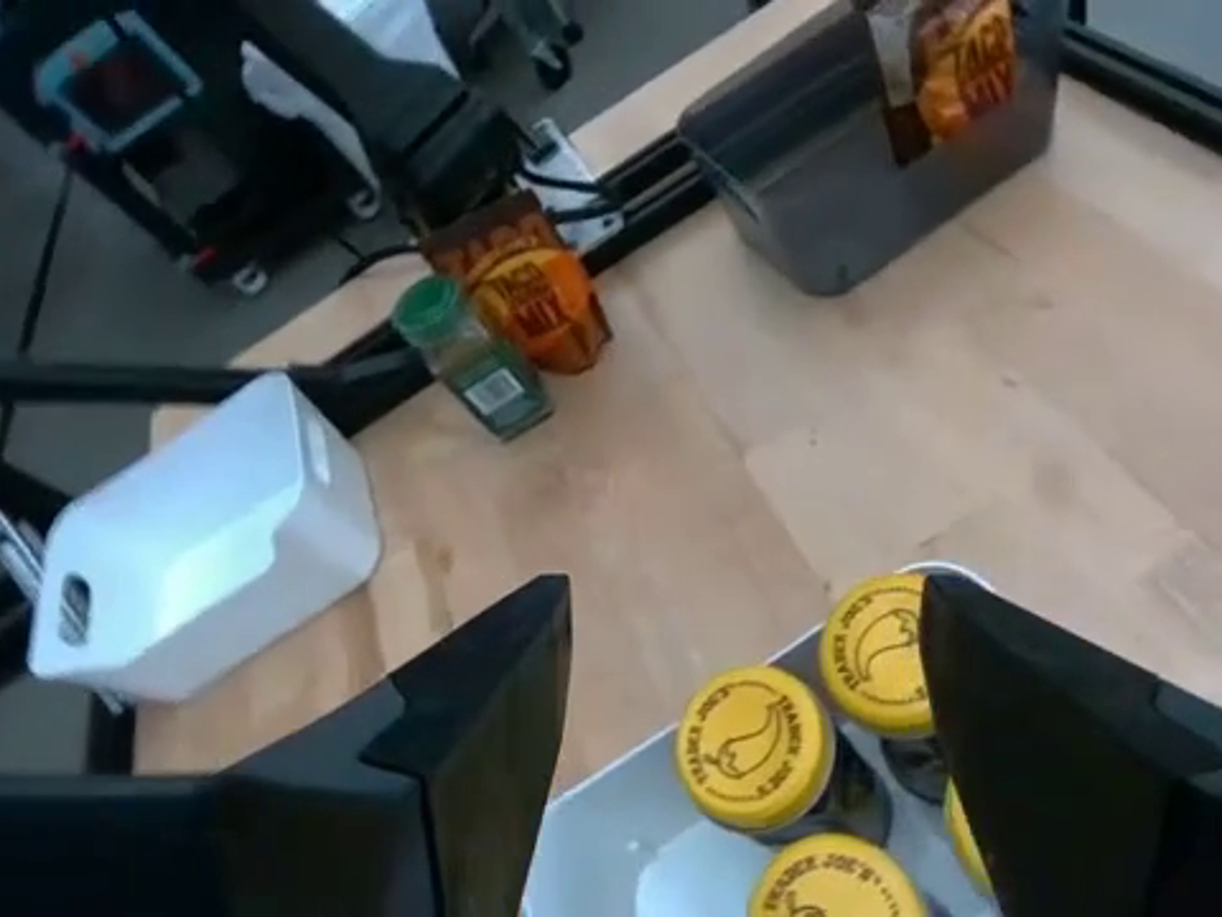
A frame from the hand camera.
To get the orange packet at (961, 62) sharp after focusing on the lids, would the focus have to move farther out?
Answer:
Yes.
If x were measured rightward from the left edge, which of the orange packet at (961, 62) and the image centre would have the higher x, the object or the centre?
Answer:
The object.
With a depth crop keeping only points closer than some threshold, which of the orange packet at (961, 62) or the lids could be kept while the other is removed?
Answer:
The lids.
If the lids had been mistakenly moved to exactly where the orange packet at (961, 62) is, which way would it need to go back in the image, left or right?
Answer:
Left.
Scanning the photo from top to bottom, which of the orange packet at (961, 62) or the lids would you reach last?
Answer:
The lids.
